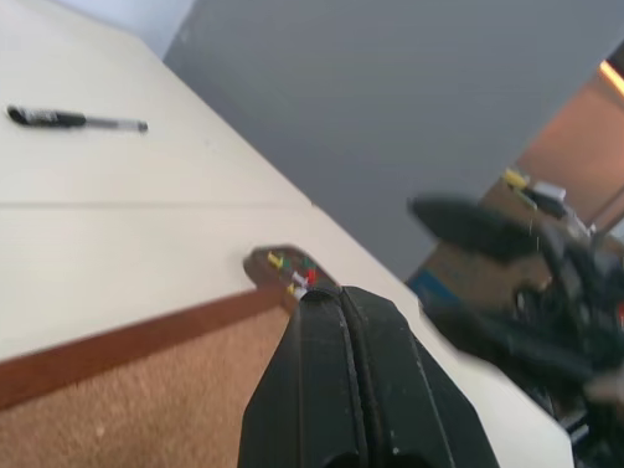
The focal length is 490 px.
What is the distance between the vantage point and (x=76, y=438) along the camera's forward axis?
0.158 m

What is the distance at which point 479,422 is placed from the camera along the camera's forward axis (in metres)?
0.063

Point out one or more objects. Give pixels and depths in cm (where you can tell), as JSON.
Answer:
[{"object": "black pen", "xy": [76, 119], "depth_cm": 36.8}, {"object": "pale worktop", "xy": [62, 245]}, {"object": "small brown tray", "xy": [274, 266], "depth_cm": 36.9}, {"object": "corkboard", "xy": [62, 454], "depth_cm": 15.0}]

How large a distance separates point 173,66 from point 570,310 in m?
0.773

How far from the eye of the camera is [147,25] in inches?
30.28

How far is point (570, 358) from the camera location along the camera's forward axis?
19.7 cm

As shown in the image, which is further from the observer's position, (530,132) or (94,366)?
(530,132)

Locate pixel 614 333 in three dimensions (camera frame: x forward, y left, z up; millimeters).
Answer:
(197, -122, -40)

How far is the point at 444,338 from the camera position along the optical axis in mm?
199

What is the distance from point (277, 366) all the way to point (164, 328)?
17.5 cm

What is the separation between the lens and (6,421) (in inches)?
5.81

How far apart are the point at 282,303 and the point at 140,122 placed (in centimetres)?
23.8

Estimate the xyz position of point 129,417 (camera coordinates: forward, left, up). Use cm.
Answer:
(17.8, 6.8, -6.9)

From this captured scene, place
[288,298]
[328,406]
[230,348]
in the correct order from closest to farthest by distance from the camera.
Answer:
[328,406] < [230,348] < [288,298]

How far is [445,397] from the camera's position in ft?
0.214

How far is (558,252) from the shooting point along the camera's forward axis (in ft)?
0.741

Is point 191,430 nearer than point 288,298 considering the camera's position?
Yes

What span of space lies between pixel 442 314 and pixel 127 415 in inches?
5.00
